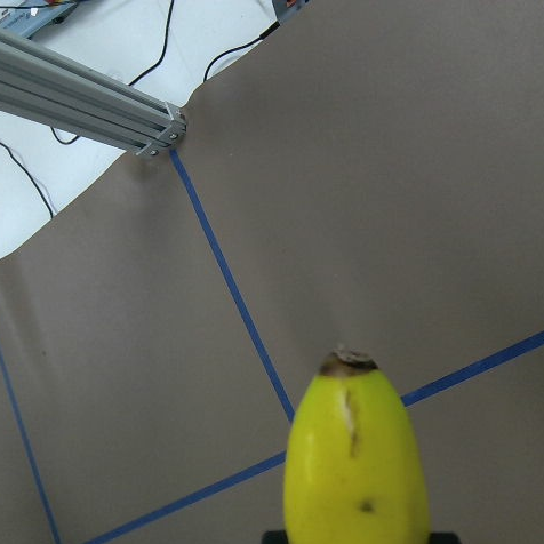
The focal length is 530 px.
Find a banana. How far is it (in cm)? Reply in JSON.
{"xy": [353, 474], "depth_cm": 13.3}
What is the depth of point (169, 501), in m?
0.602
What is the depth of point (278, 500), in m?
0.538
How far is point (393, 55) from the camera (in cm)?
49.3
